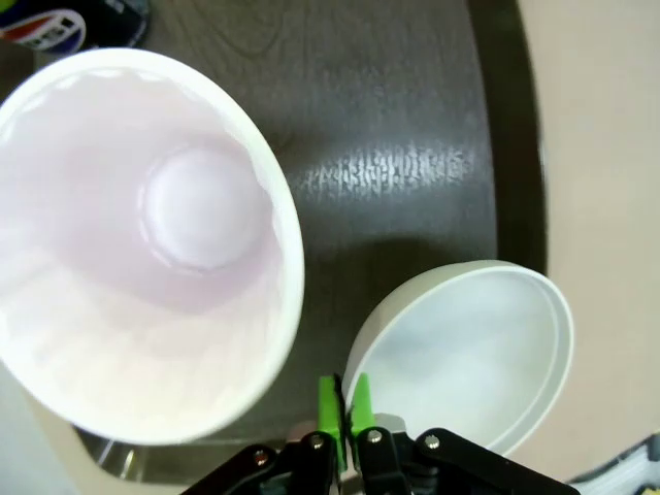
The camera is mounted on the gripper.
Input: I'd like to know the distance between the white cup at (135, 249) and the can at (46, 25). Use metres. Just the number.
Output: 0.109
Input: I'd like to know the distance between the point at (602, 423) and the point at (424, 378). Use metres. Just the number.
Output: 0.239
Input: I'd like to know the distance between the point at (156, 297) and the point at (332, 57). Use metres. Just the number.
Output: 0.139
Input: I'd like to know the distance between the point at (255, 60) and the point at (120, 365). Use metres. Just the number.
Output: 0.146
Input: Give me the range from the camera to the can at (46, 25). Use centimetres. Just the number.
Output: 8.7
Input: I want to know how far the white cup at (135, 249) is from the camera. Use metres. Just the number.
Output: 0.161
